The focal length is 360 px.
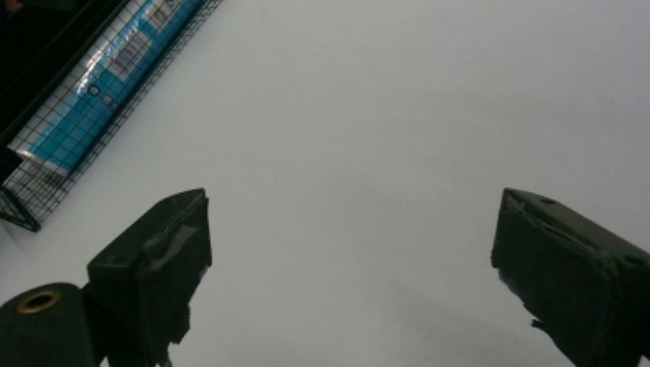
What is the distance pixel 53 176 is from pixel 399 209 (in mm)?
412

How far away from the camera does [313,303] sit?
0.20m

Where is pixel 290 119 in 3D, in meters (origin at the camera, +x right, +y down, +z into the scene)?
(-0.027, -0.051, 0.284)

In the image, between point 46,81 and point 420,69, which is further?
point 46,81

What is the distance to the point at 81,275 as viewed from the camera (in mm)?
300

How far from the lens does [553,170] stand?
0.593 ft

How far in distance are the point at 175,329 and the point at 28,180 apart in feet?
1.60

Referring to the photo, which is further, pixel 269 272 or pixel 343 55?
pixel 343 55

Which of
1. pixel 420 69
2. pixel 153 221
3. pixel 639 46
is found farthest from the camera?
pixel 420 69

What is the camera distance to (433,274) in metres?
0.18

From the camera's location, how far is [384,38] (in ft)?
0.93

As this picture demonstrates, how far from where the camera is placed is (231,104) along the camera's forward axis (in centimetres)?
33.0

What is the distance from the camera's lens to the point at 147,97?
0.41 metres

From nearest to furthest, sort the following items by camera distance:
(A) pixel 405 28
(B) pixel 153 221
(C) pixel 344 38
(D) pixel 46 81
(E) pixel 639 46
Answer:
1. (B) pixel 153 221
2. (E) pixel 639 46
3. (A) pixel 405 28
4. (C) pixel 344 38
5. (D) pixel 46 81

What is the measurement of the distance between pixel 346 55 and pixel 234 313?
213 mm

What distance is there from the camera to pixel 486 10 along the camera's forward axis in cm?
25.4

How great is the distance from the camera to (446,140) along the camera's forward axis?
21.5 cm

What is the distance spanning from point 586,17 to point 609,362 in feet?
0.75

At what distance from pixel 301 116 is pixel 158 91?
0.22 m

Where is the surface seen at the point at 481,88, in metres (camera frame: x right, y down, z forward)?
(0.097, -0.059, 0.223)

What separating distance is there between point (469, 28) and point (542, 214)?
0.21 metres

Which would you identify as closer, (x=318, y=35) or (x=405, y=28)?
(x=405, y=28)

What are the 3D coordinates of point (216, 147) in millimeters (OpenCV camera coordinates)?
(-93, -31, 306)
